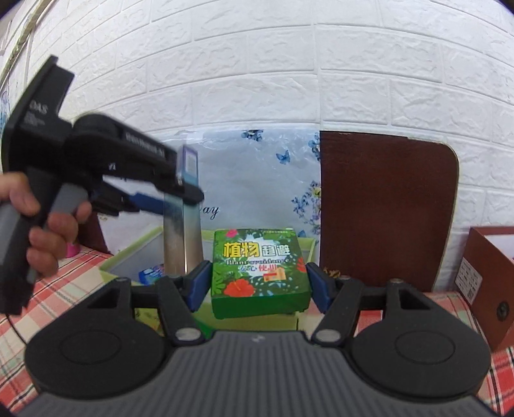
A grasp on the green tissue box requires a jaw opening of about 50 mm.
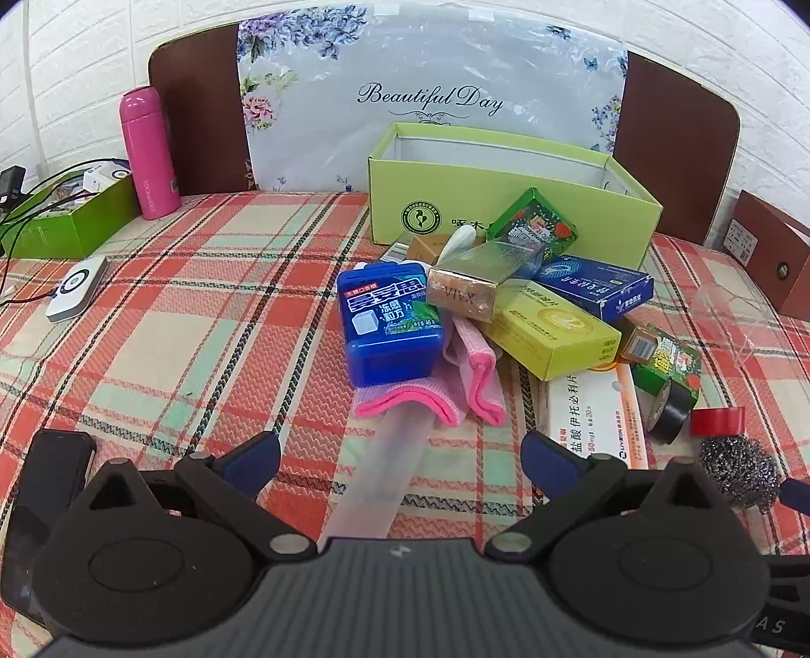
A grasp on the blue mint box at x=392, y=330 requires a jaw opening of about 52 mm.
